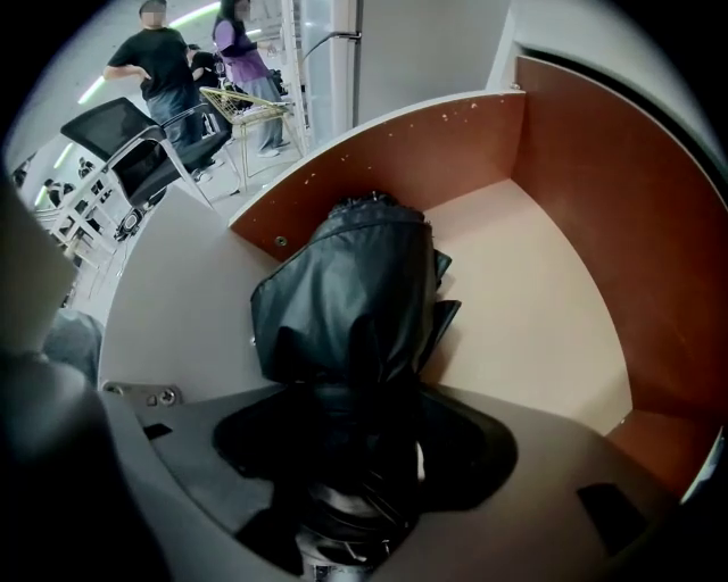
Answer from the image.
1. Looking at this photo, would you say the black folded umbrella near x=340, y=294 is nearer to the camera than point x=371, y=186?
yes
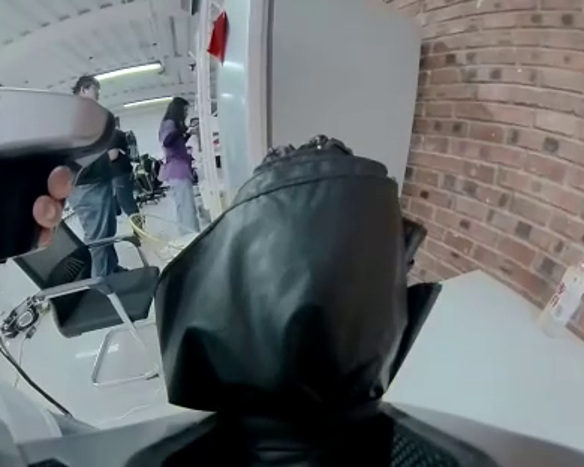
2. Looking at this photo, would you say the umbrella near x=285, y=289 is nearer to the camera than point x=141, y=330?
yes
